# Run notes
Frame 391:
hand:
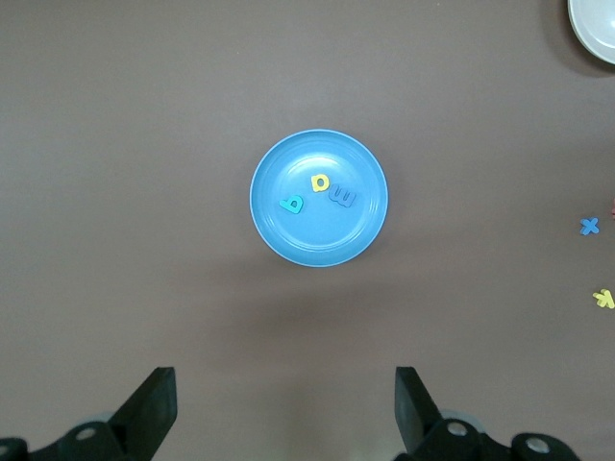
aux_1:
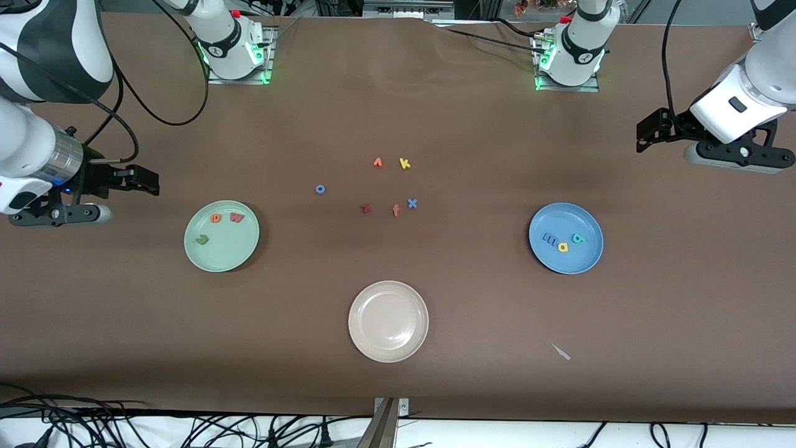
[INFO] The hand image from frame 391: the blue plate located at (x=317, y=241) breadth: 19.8 cm.
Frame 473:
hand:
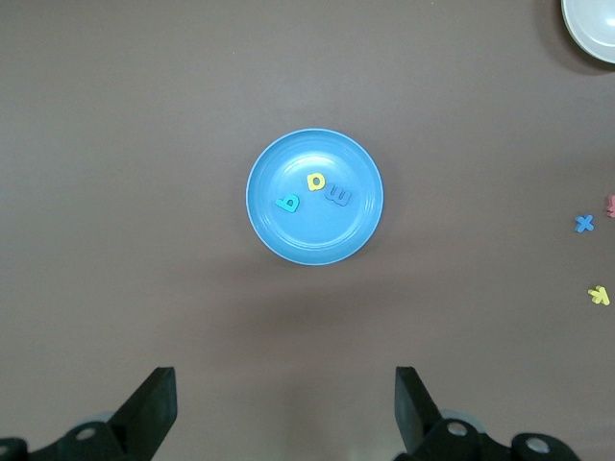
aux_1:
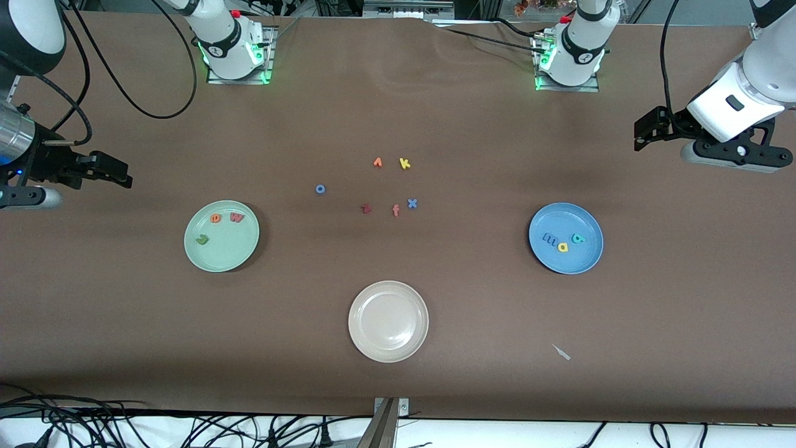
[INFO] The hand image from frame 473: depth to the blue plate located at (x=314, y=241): 56.4 cm.
